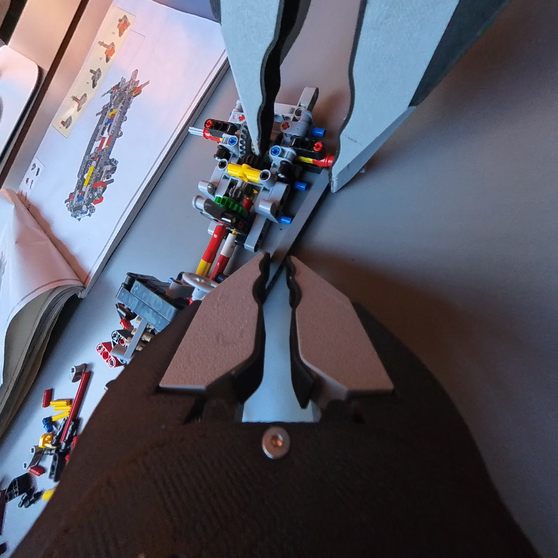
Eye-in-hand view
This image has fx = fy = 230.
1. In this picture, how far from the camera is pixel (163, 106)?
A: 21.2 cm
B: 37.5 cm
A
2. In this picture, how far from the camera is pixel (361, 370)?
A: 10.2 cm
B: 6.9 cm
B
3. In this picture, how far from the camera is pixel (272, 223)?
A: 9.1 cm
B: 16.4 cm
B
4. In this picture, how far from the camera is pixel (79, 390)?
A: 88.5 cm
B: 42.5 cm
C: 20.4 cm
C
5. In this picture, how far from the camera is pixel (275, 33)?
A: 8.8 cm
B: 18.0 cm
A
6. In this picture, how far from the camera is pixel (418, 85)?
A: 8.2 cm
B: 15.8 cm
A
